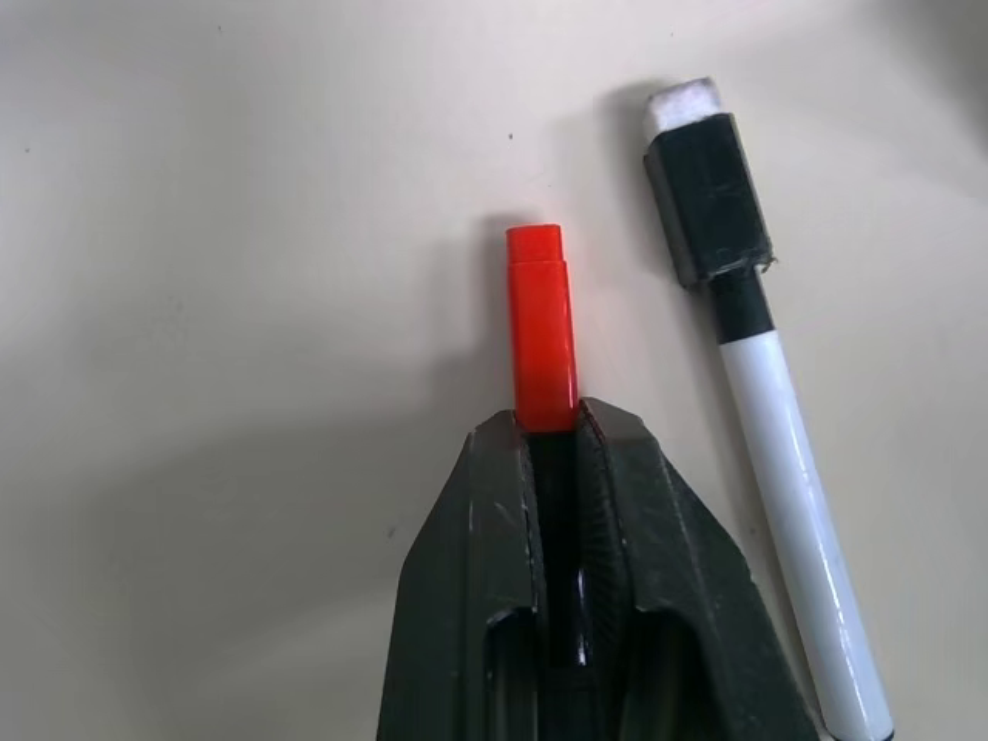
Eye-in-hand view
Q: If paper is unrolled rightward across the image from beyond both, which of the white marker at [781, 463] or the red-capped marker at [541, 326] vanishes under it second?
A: the white marker
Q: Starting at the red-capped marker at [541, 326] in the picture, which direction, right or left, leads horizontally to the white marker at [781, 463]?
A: right
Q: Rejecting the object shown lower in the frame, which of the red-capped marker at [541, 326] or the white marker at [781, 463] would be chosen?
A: the red-capped marker
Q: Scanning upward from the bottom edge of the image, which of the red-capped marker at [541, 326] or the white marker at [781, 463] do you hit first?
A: the white marker
